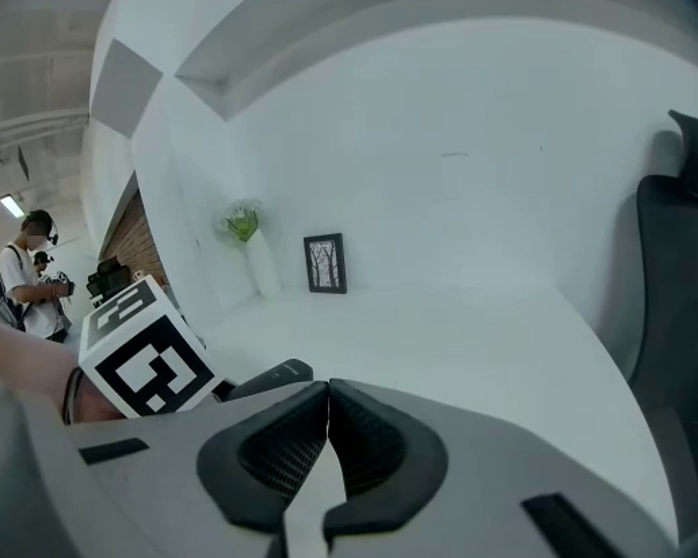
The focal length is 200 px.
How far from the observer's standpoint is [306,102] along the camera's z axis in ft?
1.253

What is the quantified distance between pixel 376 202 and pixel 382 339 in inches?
11.09

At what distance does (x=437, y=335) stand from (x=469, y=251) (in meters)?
0.196

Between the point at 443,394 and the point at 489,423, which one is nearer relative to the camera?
the point at 489,423

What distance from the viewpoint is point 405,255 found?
0.448 m

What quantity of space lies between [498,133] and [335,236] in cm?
40.3

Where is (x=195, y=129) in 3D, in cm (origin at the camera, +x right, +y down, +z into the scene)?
(-40.8, -41.1, 39.4)

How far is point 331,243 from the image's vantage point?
499mm

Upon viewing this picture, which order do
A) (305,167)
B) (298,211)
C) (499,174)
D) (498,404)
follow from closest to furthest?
(498,404) → (499,174) → (305,167) → (298,211)

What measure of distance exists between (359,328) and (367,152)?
35.7 centimetres

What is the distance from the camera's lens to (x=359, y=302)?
1.499ft

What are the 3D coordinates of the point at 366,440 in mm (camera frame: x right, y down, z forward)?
(8, 65, 70)

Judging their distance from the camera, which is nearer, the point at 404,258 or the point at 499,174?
the point at 499,174

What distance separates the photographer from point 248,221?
1.573ft

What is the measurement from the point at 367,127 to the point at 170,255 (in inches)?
26.89

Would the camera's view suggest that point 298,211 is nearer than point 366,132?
No

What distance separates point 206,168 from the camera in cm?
44.0

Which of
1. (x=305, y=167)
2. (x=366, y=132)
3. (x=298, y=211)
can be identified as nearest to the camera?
(x=366, y=132)

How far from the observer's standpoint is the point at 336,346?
1.093 ft

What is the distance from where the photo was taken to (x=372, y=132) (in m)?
0.369

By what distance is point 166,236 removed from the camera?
508 millimetres

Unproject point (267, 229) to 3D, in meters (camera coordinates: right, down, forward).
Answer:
(-0.238, -0.146, 0.564)

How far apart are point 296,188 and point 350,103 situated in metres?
0.236
